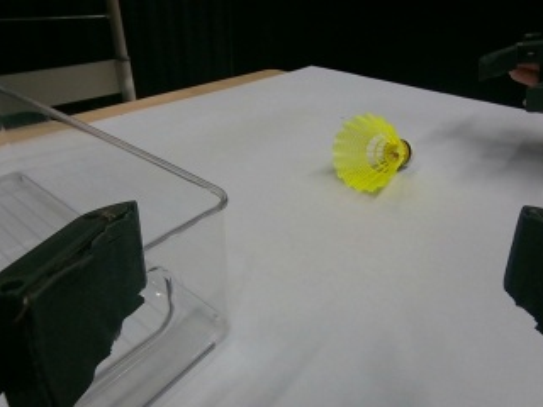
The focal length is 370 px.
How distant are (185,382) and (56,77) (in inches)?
51.58

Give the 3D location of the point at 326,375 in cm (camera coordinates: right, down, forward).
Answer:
(2.6, 7.9, 16.8)

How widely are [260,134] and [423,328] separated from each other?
26.5cm

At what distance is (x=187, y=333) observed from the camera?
0.166m

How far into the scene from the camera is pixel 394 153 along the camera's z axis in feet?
1.050

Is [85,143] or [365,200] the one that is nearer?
[85,143]

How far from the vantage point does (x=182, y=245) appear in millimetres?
135

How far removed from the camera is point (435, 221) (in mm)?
273

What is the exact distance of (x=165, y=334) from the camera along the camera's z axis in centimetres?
15.3

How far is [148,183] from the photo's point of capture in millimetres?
184

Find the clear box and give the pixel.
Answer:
(58, 211)

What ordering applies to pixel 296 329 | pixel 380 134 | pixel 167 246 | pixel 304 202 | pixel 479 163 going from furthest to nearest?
pixel 479 163 → pixel 380 134 → pixel 304 202 → pixel 296 329 → pixel 167 246

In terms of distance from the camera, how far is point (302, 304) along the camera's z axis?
0.203 metres

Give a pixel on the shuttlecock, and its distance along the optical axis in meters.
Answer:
(370, 153), 0.319 meters

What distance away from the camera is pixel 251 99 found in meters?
0.493

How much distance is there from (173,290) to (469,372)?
142 mm

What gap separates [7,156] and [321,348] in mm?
300

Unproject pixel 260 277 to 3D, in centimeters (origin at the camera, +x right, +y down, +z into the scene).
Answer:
(-0.6, 4.4, 22.0)
